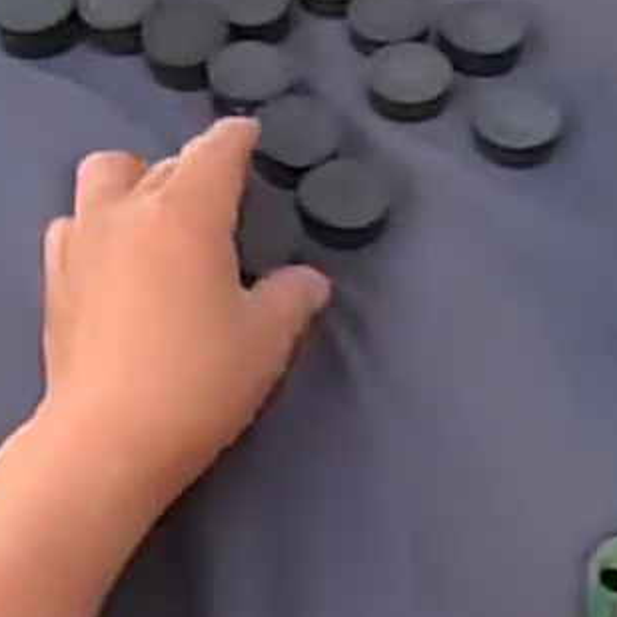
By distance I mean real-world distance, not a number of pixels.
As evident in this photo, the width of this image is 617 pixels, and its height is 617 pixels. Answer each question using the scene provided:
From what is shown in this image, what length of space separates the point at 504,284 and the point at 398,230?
0.144 feet

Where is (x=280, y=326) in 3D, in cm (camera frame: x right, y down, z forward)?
(-0.9, 0.6, 44.1)

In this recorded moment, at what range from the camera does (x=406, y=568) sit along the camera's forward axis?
1.373 feet

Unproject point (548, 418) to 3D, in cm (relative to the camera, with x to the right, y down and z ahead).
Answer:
(7.8, 3.6, 45.1)

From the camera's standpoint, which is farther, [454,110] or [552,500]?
[454,110]

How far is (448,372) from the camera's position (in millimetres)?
464

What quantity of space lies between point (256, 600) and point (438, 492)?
69 mm

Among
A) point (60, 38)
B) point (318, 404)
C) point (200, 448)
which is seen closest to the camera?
point (200, 448)

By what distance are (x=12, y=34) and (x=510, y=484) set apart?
0.895ft

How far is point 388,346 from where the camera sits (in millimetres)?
469

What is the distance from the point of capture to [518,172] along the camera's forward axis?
20.37 inches

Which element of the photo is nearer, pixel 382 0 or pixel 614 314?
pixel 614 314

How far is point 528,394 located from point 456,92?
0.144 metres

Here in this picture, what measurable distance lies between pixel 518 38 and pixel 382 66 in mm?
55

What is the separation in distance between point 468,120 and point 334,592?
0.206 metres

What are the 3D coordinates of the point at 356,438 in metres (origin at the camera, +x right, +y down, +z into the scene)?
(0.016, 0.042, 0.446)

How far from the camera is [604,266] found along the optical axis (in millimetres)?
485

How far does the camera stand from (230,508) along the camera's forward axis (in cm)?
42.3

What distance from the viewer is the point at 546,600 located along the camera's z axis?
412 mm

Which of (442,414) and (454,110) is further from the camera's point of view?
(454,110)

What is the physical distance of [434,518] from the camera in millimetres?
429

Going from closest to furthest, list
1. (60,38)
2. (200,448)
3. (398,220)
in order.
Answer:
(200,448) < (398,220) < (60,38)

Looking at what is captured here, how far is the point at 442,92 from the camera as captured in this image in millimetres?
535
